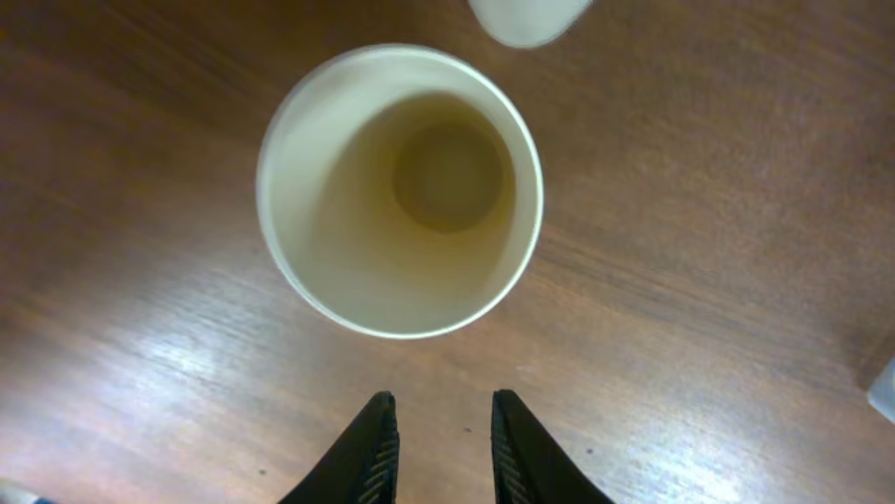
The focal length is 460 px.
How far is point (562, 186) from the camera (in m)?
0.30
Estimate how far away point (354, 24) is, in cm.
29.4
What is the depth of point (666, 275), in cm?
30.2
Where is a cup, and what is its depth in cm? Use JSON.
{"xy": [402, 186], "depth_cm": 30.6}
